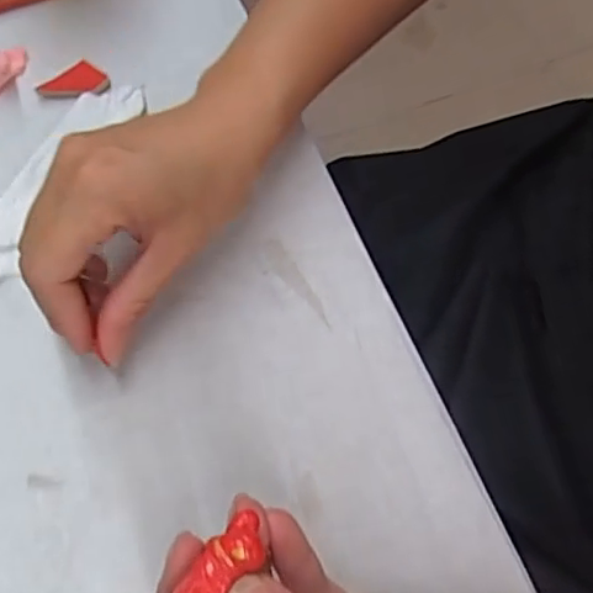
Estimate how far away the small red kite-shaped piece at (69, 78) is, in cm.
38.1
